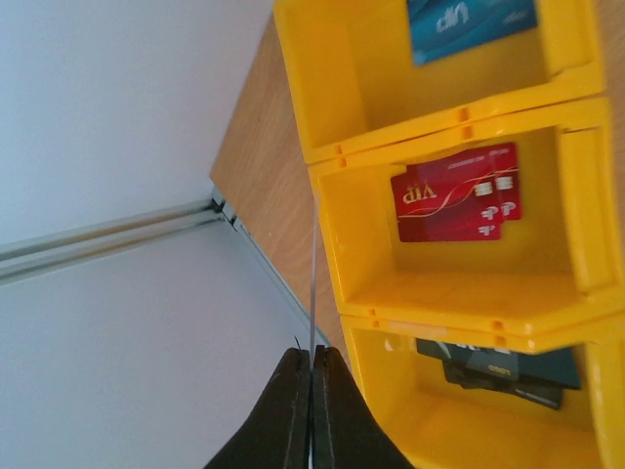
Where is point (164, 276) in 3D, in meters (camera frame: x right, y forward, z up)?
(-0.184, 0.484, -0.056)

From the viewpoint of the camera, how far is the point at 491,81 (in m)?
0.259

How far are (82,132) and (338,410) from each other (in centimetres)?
38.0

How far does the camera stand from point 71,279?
42.8 cm

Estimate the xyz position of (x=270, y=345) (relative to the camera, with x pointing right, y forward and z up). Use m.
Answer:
(-0.049, 0.488, -0.145)

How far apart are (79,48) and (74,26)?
17 mm

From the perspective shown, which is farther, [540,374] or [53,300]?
[53,300]

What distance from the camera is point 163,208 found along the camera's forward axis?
0.521 meters

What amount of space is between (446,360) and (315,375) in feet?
0.954

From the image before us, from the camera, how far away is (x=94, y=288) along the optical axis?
43.3 cm

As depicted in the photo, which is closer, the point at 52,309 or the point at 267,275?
the point at 52,309

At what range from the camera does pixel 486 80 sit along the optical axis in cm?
26.1

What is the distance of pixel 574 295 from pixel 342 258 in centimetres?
15.0

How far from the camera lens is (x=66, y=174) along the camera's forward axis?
0.377 metres

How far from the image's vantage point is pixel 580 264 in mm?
212

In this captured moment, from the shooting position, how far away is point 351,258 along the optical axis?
30.2 centimetres

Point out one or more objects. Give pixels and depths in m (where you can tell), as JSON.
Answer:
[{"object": "thin credit card", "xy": [312, 283]}, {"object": "blue card", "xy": [470, 20], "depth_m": 0.255}]

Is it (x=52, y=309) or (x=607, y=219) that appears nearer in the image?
(x=607, y=219)
